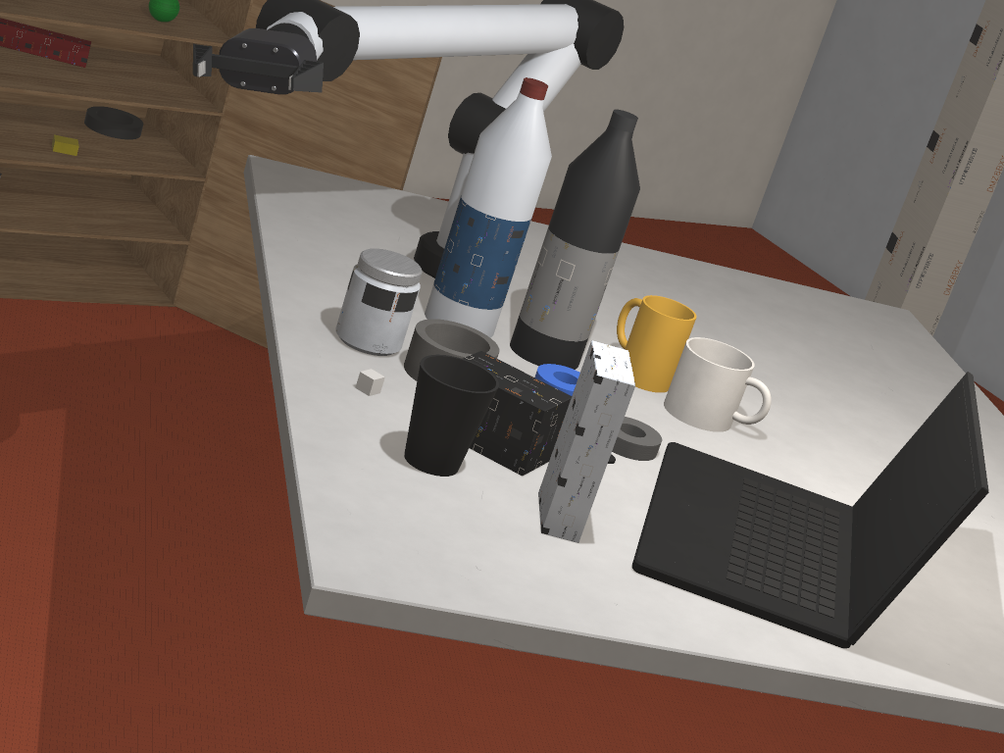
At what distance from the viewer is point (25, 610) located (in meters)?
2.644

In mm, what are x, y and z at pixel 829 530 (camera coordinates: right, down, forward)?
(352, 166, 2051)

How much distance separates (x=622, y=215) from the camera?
220.7 cm

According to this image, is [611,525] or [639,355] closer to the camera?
[611,525]

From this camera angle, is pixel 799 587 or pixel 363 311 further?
pixel 363 311

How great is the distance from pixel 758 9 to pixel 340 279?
3102 mm

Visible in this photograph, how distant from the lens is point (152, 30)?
11.388ft

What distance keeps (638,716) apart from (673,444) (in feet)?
2.817

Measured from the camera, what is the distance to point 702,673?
5.743 ft

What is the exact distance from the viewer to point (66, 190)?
12.327 feet

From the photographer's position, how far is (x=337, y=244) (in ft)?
8.010

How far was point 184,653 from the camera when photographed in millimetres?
2666

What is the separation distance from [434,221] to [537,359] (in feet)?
1.471

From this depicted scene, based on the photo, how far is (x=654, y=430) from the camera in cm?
214.2

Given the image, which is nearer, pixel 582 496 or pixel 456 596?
pixel 456 596

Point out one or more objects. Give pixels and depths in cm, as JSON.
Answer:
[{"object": "mug", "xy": [713, 386], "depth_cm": 222.1}, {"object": "box", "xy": [585, 441], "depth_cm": 182.8}]

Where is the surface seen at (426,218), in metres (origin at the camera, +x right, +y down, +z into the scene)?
(-0.105, -0.220, 2.647)

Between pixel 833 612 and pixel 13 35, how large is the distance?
7.438 feet
